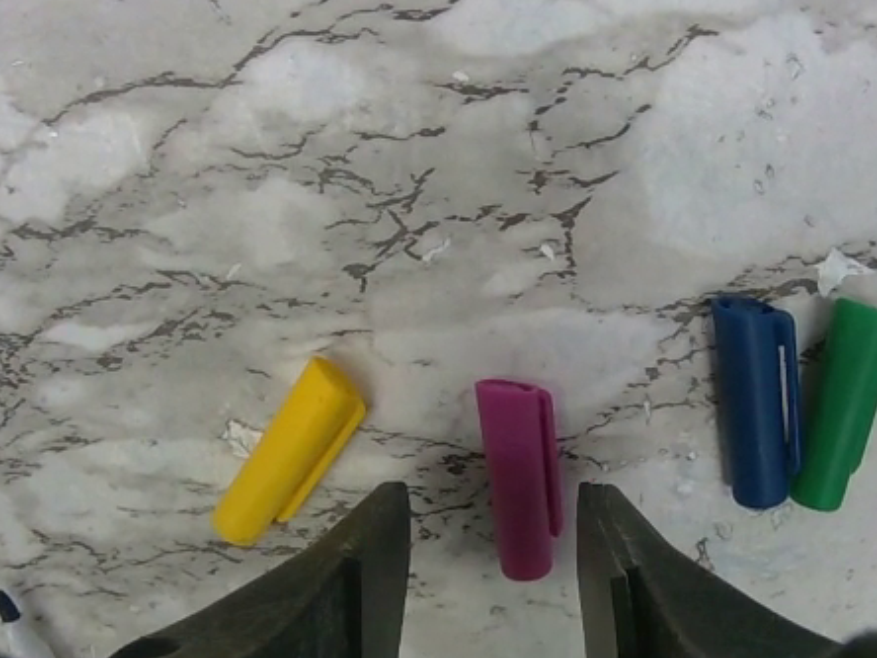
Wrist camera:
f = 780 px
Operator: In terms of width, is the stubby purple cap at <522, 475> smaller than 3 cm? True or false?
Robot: true
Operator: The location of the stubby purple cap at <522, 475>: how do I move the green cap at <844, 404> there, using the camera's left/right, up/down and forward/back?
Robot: left 6.2 cm, down 1.4 cm, forward 0.5 cm
